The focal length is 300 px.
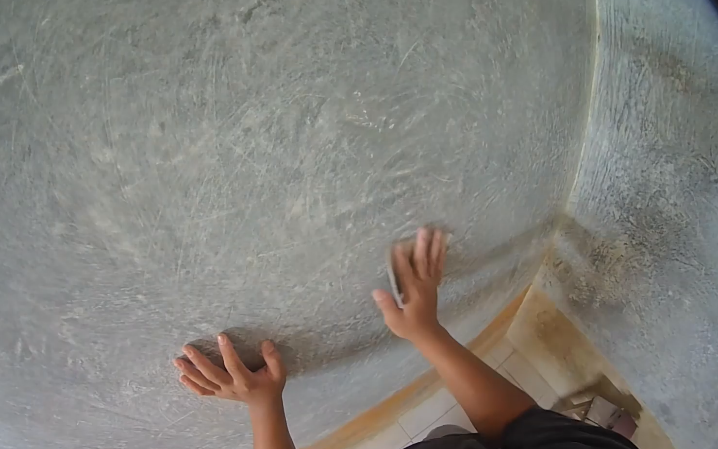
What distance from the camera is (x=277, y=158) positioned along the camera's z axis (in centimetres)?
23.4

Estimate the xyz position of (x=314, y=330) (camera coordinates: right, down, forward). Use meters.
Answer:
(-0.062, 0.149, 0.400)

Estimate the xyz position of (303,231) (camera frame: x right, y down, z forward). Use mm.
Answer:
(-55, 7, 293)

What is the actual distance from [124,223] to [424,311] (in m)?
0.39

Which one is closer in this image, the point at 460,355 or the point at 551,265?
the point at 460,355

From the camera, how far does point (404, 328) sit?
1.358ft

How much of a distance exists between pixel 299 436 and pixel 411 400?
67.7 centimetres

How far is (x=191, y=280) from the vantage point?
0.798ft

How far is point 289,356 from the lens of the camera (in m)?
0.40

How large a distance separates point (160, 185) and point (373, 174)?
0.661ft

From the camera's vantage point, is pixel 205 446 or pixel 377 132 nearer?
pixel 377 132

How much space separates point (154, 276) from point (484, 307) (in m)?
0.87

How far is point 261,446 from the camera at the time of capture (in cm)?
33.1

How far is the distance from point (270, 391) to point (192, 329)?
0.15 meters

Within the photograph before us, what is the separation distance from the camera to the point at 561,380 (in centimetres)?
106.2

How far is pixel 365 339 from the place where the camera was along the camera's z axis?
0.51 metres

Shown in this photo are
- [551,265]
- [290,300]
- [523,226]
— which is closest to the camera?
[290,300]

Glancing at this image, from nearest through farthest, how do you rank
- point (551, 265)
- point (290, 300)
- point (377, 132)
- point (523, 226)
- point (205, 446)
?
point (377, 132) < point (290, 300) < point (205, 446) < point (523, 226) < point (551, 265)

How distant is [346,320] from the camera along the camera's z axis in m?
0.43

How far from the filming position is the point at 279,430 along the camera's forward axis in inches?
13.78

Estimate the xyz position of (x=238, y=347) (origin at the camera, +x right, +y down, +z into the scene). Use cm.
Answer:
(-15.0, 15.3, 33.2)

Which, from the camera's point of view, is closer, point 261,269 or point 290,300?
point 261,269

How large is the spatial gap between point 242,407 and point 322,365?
16.8 cm
